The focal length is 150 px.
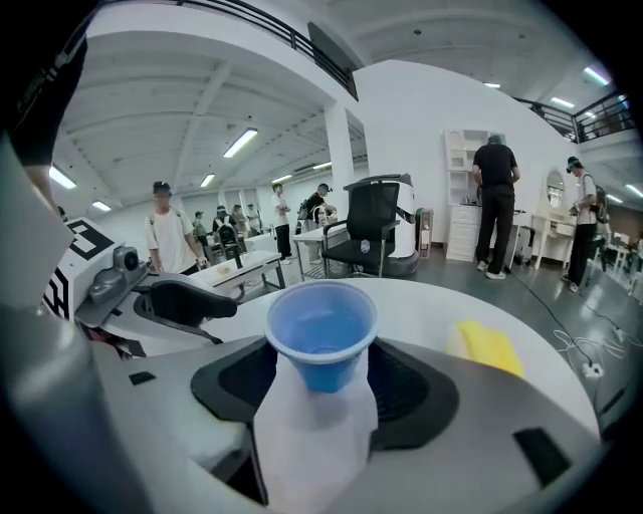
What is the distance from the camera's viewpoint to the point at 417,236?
1.97 meters

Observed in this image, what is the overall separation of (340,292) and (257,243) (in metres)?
3.81

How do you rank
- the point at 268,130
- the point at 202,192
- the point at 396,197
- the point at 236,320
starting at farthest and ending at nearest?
the point at 202,192, the point at 268,130, the point at 396,197, the point at 236,320

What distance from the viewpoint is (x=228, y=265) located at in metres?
1.14

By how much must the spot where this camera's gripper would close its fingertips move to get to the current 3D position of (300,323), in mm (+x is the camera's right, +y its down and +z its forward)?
(-8, -8, 0)

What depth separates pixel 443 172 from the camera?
1.75 m

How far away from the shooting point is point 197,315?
14.5 cm

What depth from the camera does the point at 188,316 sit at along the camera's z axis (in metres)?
0.14

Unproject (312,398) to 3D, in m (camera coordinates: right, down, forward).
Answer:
(-0.007, 0.118, 0.106)

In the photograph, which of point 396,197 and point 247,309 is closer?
point 247,309

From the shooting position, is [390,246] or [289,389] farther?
[390,246]

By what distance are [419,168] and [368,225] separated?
1751mm

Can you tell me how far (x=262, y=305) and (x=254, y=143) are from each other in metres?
3.92

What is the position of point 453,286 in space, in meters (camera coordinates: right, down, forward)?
(1.344, 0.243, 1.246)

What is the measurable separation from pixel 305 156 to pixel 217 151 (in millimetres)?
2452

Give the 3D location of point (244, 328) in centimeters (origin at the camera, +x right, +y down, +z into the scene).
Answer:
(-11.3, 9.7, 19.9)

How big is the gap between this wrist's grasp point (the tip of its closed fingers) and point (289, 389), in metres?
0.07

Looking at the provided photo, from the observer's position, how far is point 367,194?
52.59 inches

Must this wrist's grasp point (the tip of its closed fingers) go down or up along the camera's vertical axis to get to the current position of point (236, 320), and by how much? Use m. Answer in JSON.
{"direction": "down", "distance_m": 0.040}

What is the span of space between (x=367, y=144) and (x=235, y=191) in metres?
4.83

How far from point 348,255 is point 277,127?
9.955 ft

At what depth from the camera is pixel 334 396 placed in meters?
0.10

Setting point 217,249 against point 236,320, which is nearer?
point 236,320

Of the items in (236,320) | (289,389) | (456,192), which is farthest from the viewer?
(456,192)

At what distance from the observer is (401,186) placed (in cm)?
121.4

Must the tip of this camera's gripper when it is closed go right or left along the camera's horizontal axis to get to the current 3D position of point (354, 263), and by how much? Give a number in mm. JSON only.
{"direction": "right", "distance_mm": 237}

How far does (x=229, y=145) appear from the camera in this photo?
245.9 cm
